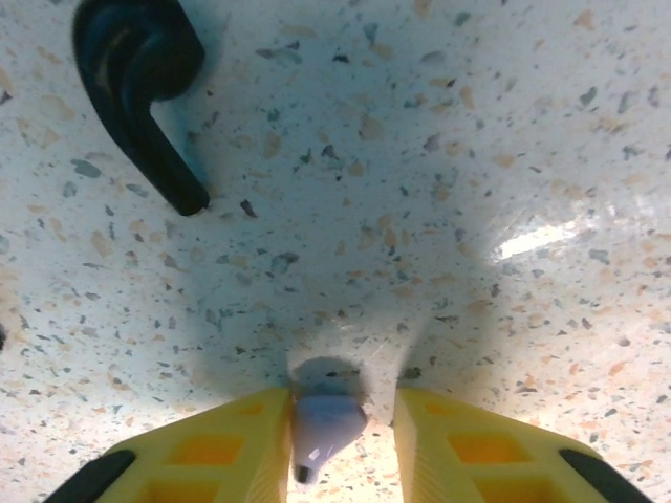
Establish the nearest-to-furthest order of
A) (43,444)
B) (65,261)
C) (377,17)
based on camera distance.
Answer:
(377,17) < (65,261) < (43,444)

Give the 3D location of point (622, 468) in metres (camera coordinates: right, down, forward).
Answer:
(0.067, 0.050, 0.095)

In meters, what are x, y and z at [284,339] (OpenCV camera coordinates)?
(-0.011, 0.017, 0.086)

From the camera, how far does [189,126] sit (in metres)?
0.067

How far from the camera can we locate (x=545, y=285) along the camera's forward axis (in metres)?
0.075

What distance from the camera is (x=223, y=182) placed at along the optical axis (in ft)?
0.234

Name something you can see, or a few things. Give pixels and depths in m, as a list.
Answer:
- lilac earbud [325,424]: 0.086 m
- black earbud [142,94]: 0.056 m

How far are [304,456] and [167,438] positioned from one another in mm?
33

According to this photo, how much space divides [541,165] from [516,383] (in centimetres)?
4.6

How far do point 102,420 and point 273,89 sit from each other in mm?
92

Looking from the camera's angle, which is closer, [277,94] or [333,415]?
[277,94]

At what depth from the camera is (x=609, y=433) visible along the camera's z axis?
90mm

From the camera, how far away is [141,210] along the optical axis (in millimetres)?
75

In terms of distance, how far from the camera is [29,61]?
0.065m

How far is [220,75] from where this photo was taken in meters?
0.063

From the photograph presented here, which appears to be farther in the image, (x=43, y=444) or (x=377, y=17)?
(x=43, y=444)

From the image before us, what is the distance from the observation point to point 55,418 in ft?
0.339

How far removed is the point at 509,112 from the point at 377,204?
2.5 cm
